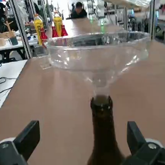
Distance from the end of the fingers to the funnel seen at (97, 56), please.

~71 millimeters

